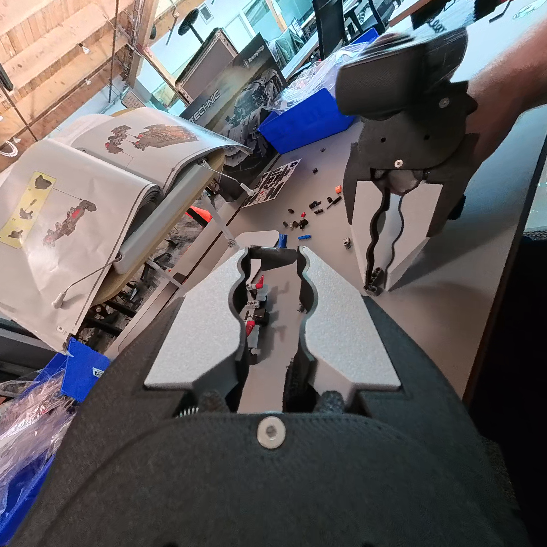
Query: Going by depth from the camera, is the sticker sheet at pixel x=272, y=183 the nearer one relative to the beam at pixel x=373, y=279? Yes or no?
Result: no
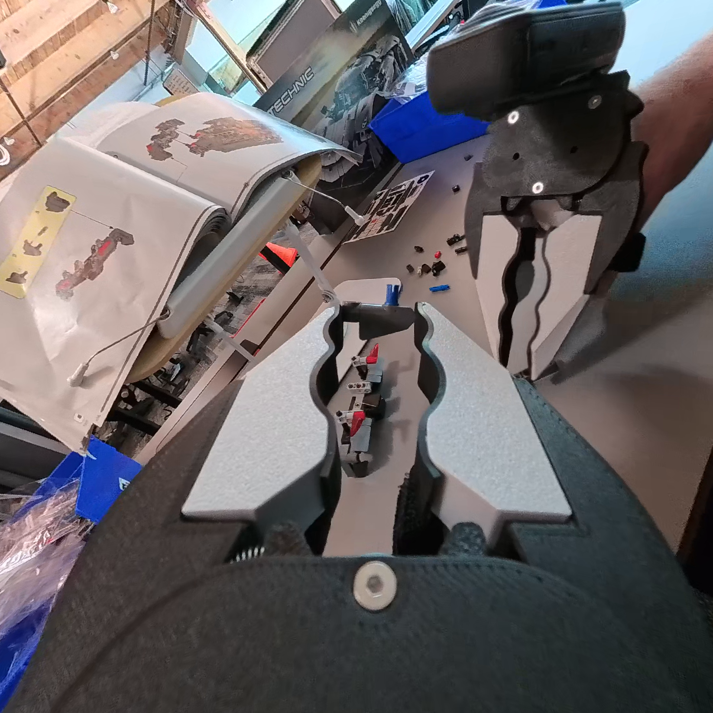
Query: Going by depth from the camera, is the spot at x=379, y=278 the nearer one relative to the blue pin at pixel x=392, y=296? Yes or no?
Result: no
